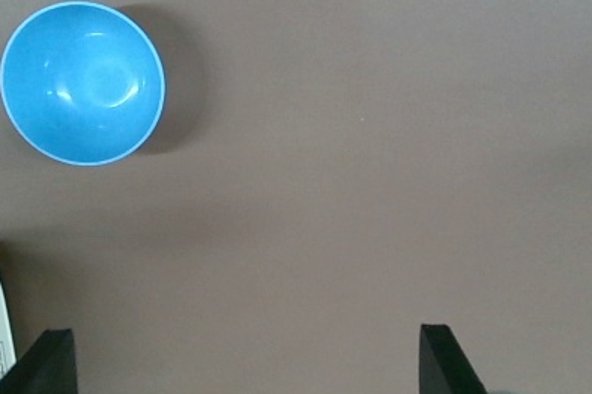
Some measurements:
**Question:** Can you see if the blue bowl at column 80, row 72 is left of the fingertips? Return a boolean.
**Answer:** true

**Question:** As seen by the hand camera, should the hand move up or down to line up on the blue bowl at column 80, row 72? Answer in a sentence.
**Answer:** It's up.

